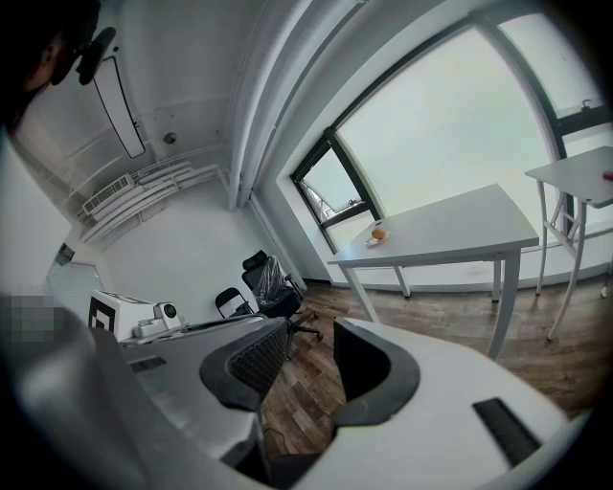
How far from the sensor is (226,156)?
2328 millimetres

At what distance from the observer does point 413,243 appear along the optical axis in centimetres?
48.5

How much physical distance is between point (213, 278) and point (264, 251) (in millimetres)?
1058

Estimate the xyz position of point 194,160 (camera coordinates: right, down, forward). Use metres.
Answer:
(-2.069, -1.549, 2.024)

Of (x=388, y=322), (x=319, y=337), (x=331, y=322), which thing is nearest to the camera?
(x=388, y=322)

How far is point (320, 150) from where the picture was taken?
147.9cm

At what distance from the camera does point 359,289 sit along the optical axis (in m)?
0.85

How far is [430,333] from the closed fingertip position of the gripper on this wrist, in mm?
1165

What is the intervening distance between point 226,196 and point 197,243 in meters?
1.03

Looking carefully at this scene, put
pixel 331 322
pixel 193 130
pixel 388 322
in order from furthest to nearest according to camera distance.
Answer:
pixel 193 130
pixel 331 322
pixel 388 322

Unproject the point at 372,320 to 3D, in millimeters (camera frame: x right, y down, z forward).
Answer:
(436, 514, 875)

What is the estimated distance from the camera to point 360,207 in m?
1.47

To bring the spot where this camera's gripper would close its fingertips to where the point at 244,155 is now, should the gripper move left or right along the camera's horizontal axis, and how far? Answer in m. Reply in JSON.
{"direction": "left", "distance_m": 0.758}

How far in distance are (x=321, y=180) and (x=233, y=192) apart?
1.31m

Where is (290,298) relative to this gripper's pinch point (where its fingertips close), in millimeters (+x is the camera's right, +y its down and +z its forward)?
(-170, 492, 1315)

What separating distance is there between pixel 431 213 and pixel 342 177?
4.036ft

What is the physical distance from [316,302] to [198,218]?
2459 mm

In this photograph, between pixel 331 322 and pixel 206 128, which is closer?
pixel 331 322

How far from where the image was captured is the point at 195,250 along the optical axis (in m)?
2.12

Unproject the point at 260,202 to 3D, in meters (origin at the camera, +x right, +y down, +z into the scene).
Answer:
(-0.880, -0.779, 2.523)

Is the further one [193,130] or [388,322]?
[193,130]

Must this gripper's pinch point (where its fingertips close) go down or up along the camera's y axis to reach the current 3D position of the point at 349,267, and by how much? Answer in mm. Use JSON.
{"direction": "down", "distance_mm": 71}

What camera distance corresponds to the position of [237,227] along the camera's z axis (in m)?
2.53

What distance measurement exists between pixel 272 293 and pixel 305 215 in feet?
3.73

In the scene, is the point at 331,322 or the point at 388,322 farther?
the point at 331,322

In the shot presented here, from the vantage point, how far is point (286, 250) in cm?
265.1

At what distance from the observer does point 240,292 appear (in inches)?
93.39
